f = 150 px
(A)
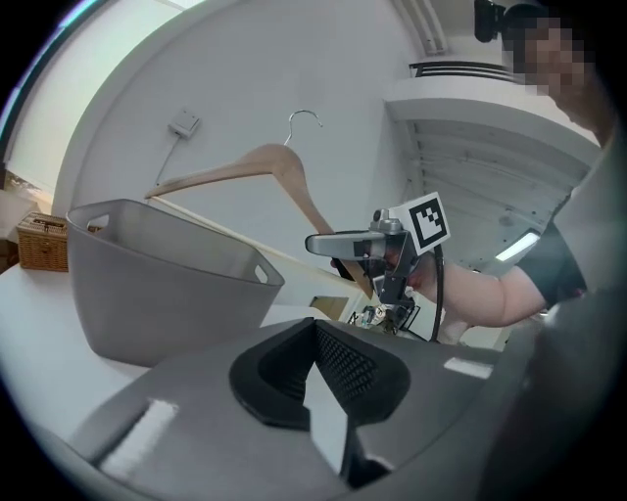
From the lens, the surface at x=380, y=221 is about 20 centimeters away.
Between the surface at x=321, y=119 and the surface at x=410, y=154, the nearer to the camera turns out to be the surface at x=321, y=119.
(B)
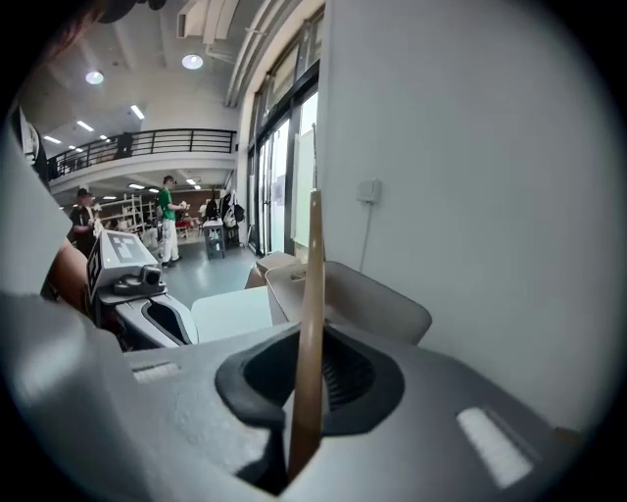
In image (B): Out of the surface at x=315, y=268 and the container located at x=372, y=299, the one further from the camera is the container located at x=372, y=299.
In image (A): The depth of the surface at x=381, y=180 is 126 centimeters.
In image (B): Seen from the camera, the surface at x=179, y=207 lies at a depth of 355 centimeters.
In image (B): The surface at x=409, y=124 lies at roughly 37 centimeters from the camera.
